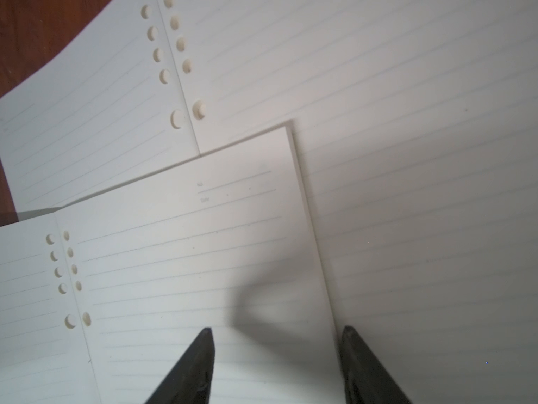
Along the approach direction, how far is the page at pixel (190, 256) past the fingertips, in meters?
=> 0.029m
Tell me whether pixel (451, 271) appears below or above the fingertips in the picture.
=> Above
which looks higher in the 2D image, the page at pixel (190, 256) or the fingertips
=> The page at pixel (190, 256)
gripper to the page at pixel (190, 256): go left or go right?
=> Left
